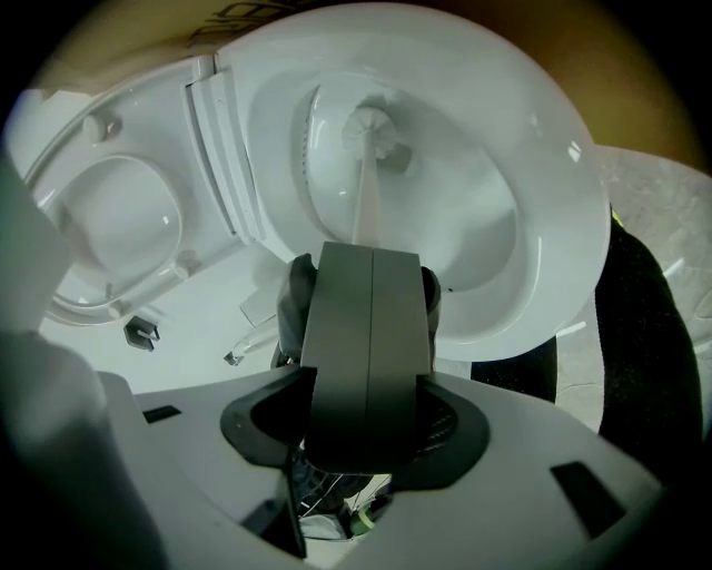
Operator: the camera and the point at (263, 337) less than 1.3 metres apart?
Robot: yes
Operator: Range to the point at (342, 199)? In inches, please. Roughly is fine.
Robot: 14
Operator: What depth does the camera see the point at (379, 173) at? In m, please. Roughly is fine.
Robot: 0.37
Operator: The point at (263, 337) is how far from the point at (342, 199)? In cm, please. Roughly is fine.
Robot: 96
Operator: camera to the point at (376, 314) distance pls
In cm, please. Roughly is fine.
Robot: 9
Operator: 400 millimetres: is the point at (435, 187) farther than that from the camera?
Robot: no
